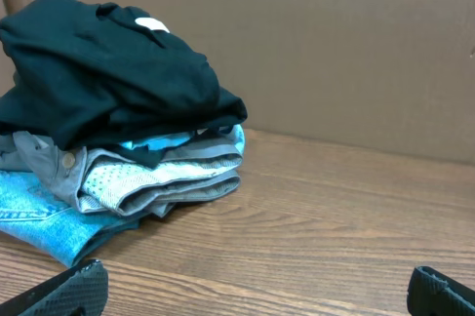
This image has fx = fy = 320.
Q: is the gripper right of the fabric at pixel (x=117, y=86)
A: yes
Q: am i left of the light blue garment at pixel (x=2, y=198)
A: no
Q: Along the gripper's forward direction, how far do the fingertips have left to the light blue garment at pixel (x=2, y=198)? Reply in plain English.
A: The forward offset of the light blue garment at pixel (x=2, y=198) from the gripper's fingertips along the approach axis is 183 millimetres.
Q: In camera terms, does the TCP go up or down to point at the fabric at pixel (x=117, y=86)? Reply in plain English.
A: Per the wrist feed, pointing the jaws at the fabric at pixel (x=117, y=86) needs a move up.
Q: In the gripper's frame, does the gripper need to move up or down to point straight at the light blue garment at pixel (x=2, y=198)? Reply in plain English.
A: To aim directly at the light blue garment at pixel (x=2, y=198), the end effector must shift, in its own frame, down.
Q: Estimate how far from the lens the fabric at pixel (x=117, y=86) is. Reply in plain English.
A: From the viewpoint of this photo, the fabric at pixel (x=117, y=86) is 274 millimetres away.
